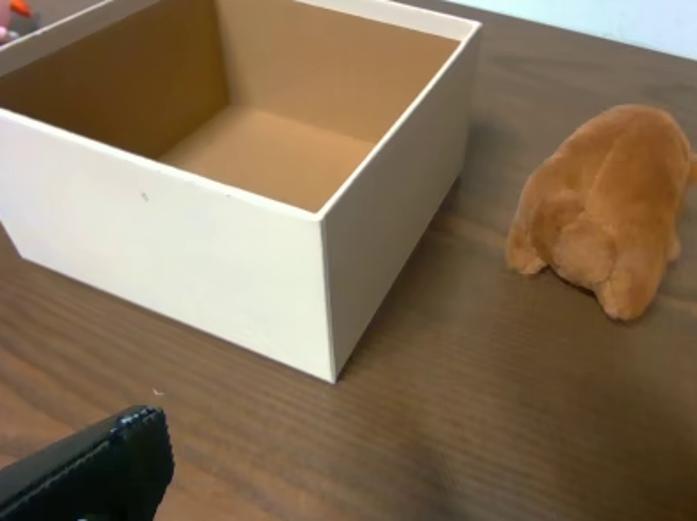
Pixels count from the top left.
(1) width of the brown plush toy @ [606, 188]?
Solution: The brown plush toy @ [606, 188] has a width of 0.075 metres.
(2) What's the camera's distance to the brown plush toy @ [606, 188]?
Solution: The camera is separated from the brown plush toy @ [606, 188] by 0.271 metres.
